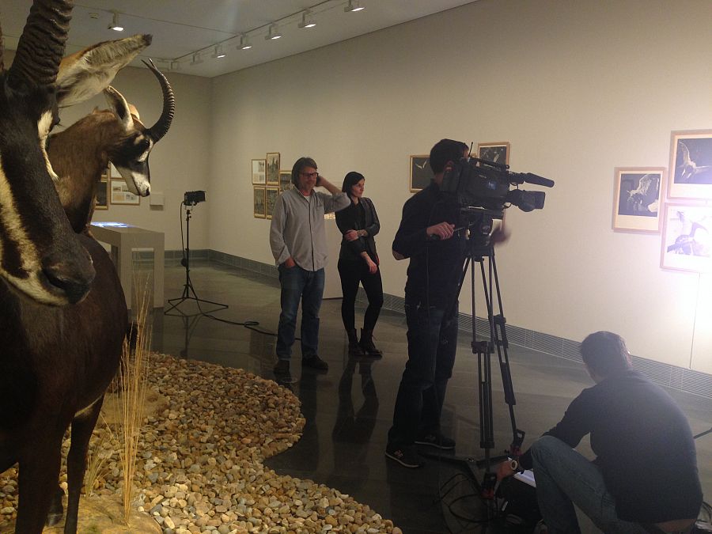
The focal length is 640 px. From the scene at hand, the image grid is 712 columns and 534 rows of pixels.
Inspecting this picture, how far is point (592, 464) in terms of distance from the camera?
2.83 m

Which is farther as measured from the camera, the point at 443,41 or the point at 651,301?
the point at 443,41

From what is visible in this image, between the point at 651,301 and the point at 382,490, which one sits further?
the point at 651,301

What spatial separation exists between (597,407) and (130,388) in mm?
2763

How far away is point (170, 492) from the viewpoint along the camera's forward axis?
3.33 meters

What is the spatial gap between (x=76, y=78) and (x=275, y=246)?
4.07 m

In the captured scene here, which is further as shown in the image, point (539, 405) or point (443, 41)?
point (443, 41)

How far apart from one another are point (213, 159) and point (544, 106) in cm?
983

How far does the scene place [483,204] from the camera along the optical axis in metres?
3.54

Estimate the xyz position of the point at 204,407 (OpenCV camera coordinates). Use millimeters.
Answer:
(-1151, 1070, 4836)

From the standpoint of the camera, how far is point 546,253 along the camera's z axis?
7.21m

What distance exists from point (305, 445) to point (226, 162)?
1127cm

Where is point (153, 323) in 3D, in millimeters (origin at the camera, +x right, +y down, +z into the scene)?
(-2517, 709, 7926)

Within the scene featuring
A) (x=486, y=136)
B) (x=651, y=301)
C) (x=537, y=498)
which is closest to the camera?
(x=537, y=498)

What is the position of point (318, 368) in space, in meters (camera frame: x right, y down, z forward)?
(-0.36, 0.98, 6.17)

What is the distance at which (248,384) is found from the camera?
5.49 metres

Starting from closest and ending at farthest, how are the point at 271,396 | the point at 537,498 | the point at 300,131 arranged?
1. the point at 537,498
2. the point at 271,396
3. the point at 300,131

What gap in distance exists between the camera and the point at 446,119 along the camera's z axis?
8.46 metres

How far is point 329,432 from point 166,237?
36.4 feet

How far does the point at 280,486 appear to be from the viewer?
361 centimetres

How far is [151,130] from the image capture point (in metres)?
3.53

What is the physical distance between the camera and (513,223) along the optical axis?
7516 millimetres

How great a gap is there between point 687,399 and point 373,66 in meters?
6.49
